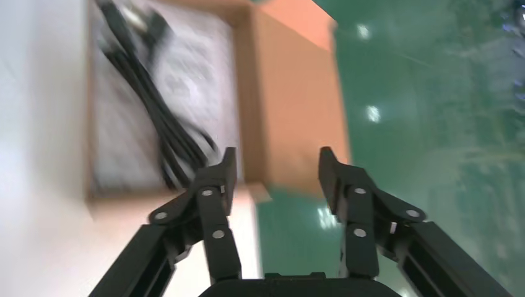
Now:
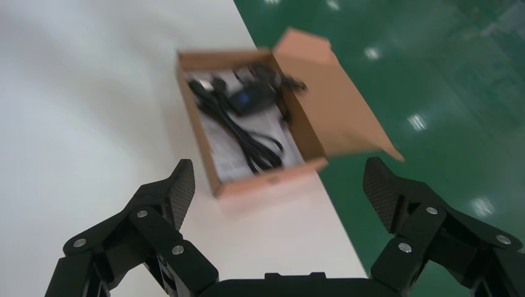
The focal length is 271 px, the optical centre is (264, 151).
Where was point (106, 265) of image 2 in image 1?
on the gripper
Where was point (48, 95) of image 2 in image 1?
out of view
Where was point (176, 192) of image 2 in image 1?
on the gripper
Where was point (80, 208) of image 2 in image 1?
out of view
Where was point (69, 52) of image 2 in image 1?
out of view
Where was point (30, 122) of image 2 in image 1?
out of view
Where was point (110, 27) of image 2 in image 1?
out of view
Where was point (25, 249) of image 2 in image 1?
out of view
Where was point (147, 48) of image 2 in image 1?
out of view
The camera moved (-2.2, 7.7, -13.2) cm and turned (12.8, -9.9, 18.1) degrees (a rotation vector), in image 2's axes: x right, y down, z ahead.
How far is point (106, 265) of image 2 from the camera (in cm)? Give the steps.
Same point in image 1: it moves with the camera, so can't triangulate
Depth by eye ≈ 8.9 cm
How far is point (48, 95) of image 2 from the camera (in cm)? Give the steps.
Same point in image 1: out of view, so can't triangulate
Depth by eye ≈ 36.0 cm
